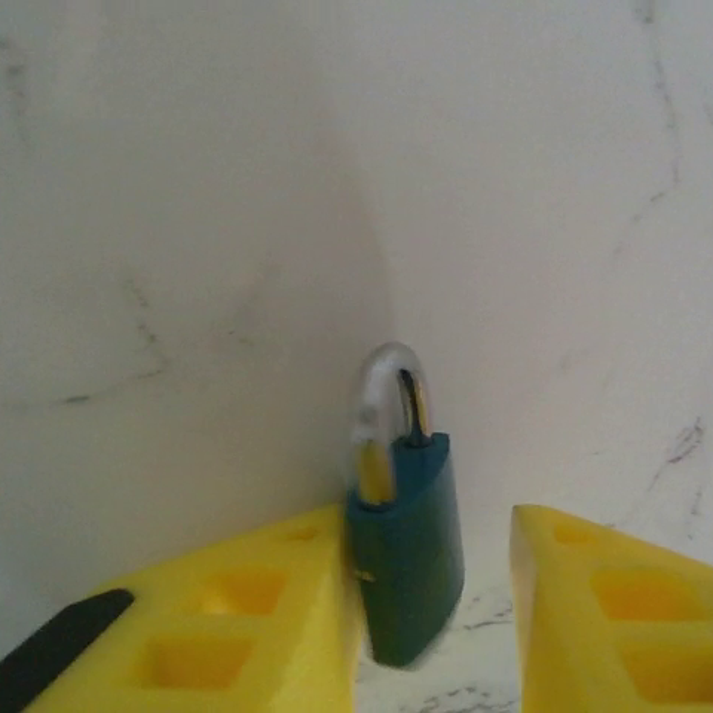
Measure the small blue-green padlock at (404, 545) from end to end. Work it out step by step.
Actual span ≈ 4.8 cm
Opposite edges: (383, 345), (417, 657)
Span in pixels = √((417 - 383)² + (657 - 345)²) = 314 px
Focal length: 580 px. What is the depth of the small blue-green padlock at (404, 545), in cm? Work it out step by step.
Depth = focal length · actual span / span in pixels = 580 · 4.8 / 314 = 8.9 cm
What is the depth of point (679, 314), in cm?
12.6
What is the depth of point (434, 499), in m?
0.086
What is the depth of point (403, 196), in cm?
8.5
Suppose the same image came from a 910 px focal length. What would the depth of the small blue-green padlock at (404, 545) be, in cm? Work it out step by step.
Depth = focal length · actual span / span in pixels = 910 · 4.8 / 314 = 13.9 cm
